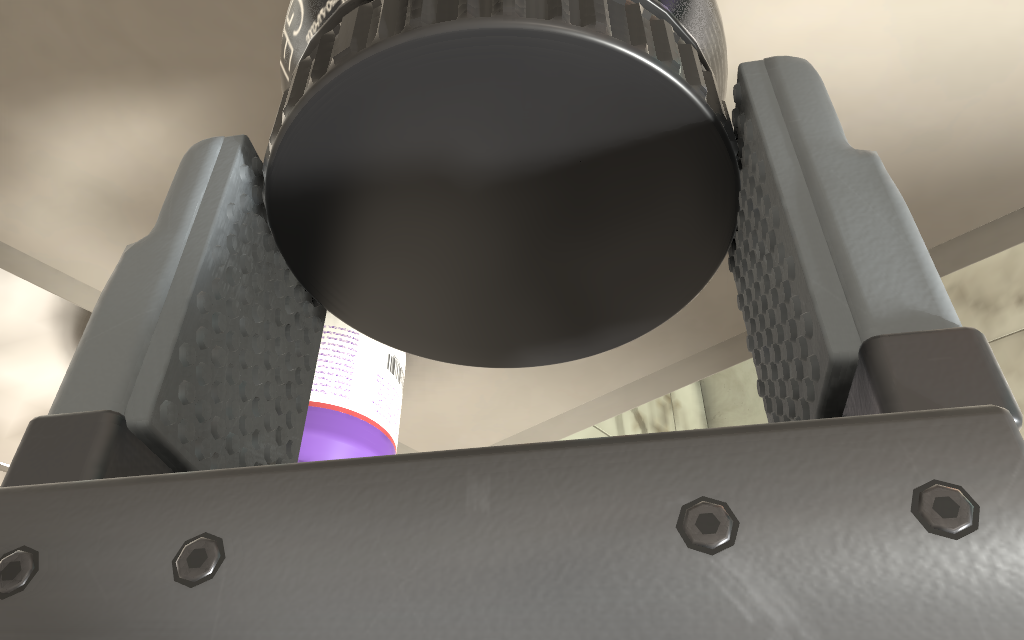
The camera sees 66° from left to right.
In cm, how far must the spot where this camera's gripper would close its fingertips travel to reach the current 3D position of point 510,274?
1.4

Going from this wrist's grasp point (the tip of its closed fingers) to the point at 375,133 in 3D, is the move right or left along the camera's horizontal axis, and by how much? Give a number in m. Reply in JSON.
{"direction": "left", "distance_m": 0.017}

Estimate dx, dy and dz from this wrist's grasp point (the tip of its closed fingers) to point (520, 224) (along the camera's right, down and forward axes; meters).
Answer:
(0.003, 0.006, -0.009)

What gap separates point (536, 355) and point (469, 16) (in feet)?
0.226

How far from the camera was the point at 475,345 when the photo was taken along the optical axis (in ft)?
0.476

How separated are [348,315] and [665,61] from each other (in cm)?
7.0

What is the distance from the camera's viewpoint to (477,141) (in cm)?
10.8

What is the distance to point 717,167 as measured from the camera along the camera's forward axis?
0.112m

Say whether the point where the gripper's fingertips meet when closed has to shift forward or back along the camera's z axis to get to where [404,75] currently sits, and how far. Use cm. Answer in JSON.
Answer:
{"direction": "back", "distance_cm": 2.9}

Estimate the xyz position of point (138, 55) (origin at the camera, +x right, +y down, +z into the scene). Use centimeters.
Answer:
(-14.1, -10.0, 29.5)

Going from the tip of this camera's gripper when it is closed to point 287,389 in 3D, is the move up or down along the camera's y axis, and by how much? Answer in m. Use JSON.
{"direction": "down", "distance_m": 0.032}

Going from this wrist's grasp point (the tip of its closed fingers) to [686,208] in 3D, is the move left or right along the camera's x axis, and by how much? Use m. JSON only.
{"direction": "right", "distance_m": 0.028}

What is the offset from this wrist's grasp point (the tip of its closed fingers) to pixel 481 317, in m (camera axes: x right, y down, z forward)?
(-0.004, 0.021, 0.009)

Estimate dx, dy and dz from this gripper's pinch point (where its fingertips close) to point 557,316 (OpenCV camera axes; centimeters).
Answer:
(0.9, 2.1, 0.9)

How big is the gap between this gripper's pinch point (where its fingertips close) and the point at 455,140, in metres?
0.023

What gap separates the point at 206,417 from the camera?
99 mm

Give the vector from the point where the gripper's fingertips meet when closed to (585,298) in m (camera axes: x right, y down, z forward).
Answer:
(0.014, 0.017, 0.005)

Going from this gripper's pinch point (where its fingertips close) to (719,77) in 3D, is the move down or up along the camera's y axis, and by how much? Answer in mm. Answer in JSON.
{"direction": "up", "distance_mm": 20}

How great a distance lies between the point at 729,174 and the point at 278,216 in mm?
68

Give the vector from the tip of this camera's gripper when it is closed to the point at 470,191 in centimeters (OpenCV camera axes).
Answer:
(-0.5, 0.2, -1.4)
